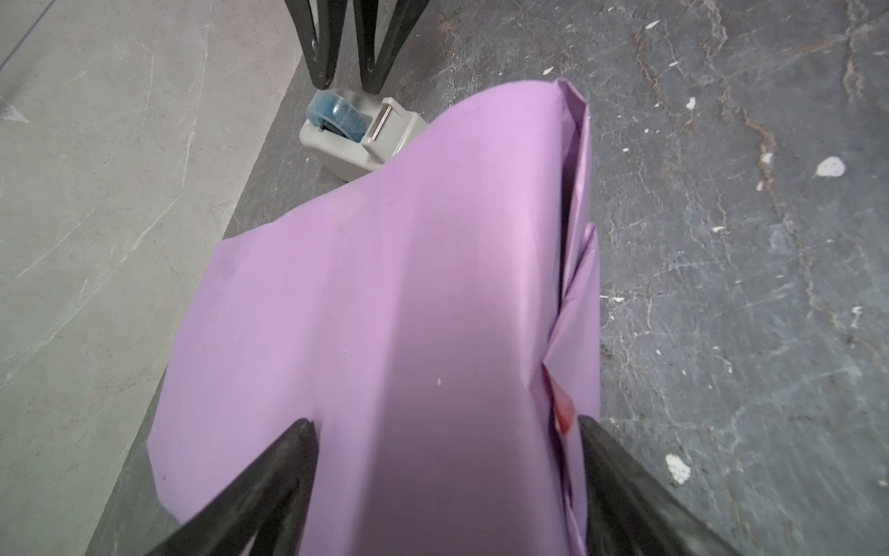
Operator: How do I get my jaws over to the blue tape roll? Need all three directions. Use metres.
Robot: 0.082 m left / 0.076 m up / 0.196 m forward
